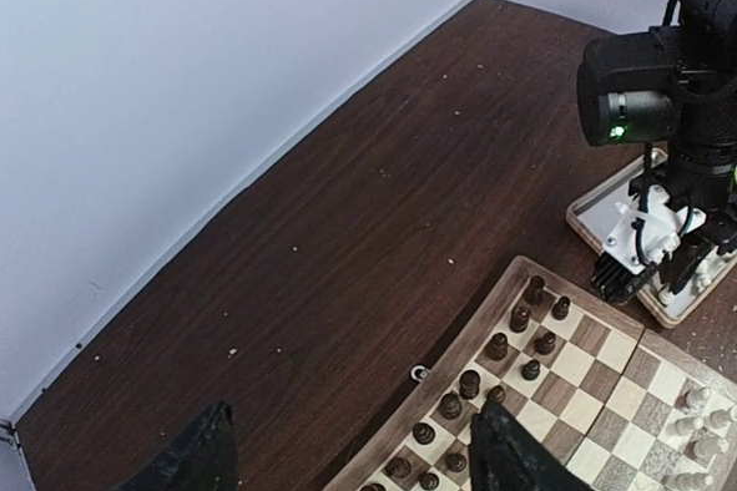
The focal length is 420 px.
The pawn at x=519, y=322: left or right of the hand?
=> right
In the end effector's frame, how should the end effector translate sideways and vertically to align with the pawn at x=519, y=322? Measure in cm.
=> right: 14.4; down: 14.2
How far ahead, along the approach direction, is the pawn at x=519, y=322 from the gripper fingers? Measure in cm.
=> 20.2
